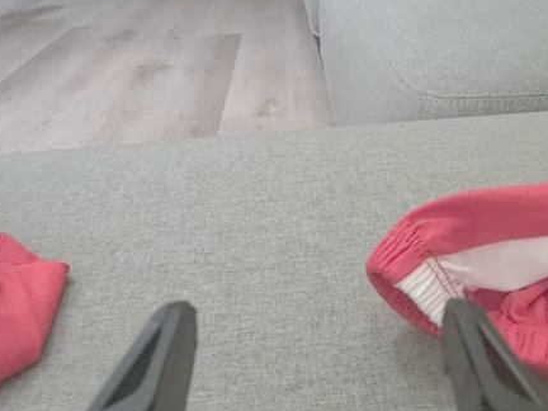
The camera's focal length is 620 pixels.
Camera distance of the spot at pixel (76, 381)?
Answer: 214 mm.
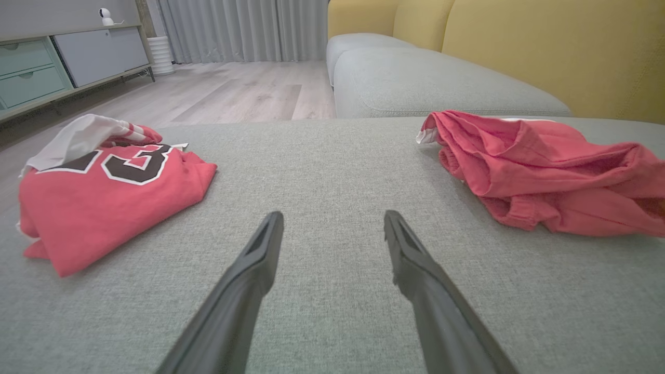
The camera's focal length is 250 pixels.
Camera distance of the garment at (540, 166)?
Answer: 172 mm.
